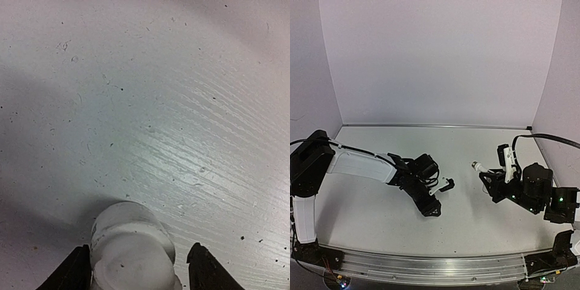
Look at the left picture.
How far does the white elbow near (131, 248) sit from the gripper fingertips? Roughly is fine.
3 centimetres

